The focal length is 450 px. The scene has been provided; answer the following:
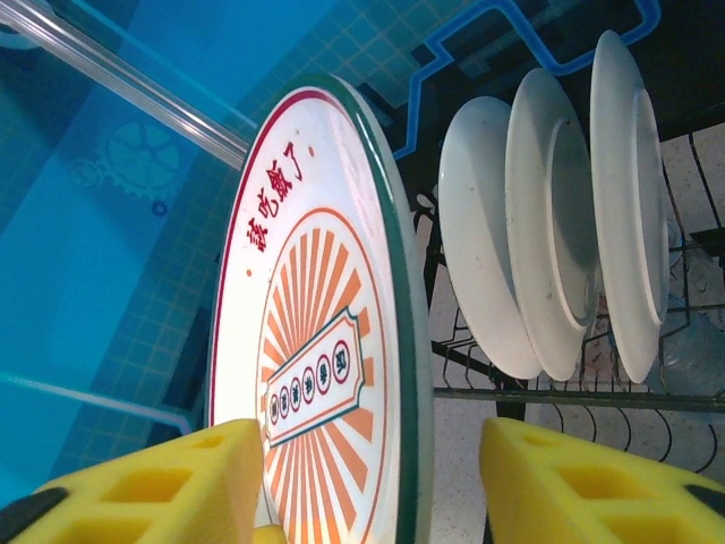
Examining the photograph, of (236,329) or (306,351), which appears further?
(236,329)

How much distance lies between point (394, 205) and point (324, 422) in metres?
0.083

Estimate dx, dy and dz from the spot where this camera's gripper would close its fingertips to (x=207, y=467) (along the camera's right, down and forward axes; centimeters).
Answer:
(-2.6, -0.5, -2.4)

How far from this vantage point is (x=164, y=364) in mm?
742

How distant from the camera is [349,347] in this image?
4.98 inches

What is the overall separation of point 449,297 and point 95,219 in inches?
23.32

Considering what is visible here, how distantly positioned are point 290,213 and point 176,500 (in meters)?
0.132

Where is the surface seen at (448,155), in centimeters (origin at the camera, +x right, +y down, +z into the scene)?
(4.8, -6.9, 25.4)

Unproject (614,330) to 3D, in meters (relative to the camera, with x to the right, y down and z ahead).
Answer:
(0.114, 0.024, 0.200)

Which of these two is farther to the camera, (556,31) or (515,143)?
(556,31)

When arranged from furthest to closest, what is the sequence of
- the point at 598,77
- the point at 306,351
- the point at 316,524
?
the point at 598,77
the point at 306,351
the point at 316,524

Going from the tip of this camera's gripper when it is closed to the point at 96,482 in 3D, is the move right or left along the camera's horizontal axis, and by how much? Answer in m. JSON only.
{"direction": "left", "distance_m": 0.041}

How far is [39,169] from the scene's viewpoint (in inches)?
26.20

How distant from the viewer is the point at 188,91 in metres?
0.773

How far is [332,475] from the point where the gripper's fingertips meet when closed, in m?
0.042

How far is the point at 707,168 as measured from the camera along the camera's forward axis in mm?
530

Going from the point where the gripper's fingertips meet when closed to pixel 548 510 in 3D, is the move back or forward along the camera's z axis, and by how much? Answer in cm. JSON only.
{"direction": "back", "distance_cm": 3.3}

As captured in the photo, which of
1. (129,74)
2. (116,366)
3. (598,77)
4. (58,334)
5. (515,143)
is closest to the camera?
(598,77)

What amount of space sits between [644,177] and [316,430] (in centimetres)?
20.7

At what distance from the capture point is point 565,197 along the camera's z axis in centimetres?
25.9

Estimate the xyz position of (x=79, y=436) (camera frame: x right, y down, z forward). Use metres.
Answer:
(-0.421, 0.237, 0.650)

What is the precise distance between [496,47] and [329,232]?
531 mm

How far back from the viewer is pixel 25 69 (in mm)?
671

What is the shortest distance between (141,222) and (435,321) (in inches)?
20.84

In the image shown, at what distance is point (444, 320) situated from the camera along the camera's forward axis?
742mm

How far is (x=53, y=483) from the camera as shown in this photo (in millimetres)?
65

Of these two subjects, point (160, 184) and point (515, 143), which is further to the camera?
point (160, 184)
